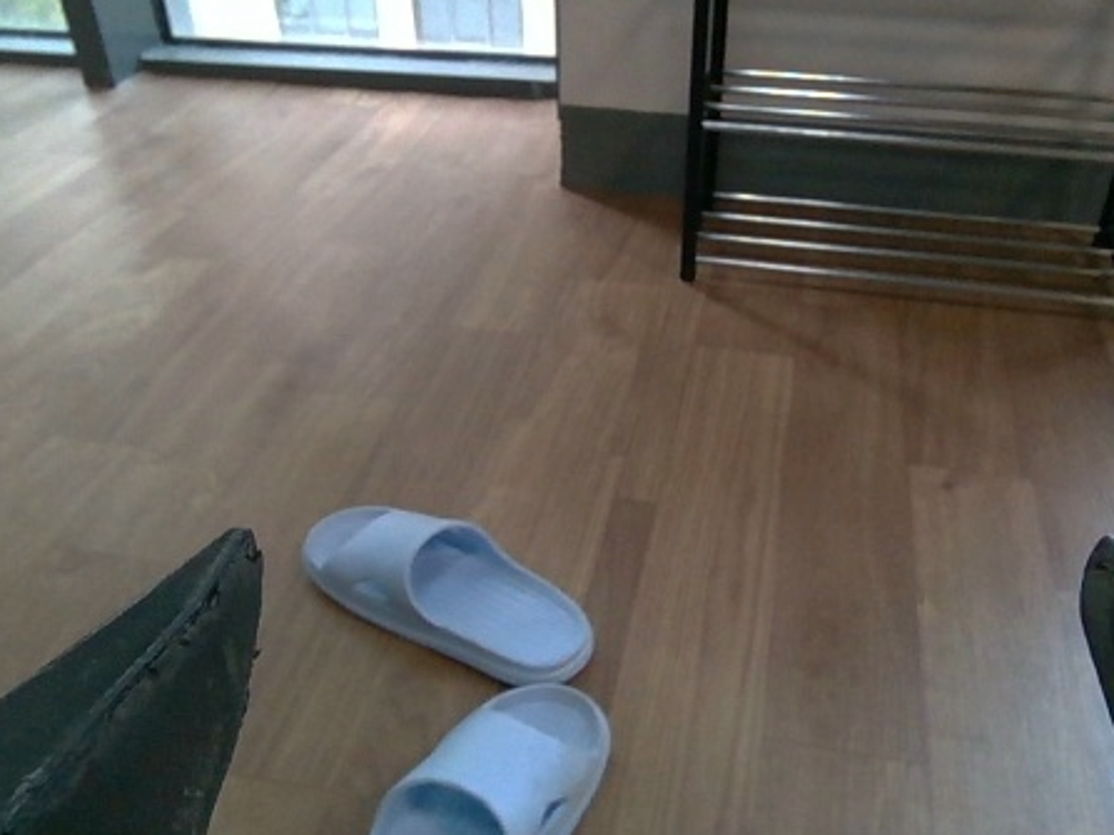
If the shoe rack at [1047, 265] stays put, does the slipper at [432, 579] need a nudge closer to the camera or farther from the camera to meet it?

farther

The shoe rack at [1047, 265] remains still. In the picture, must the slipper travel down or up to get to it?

up

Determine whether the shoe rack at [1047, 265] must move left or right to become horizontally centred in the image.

left

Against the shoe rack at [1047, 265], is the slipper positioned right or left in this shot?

left

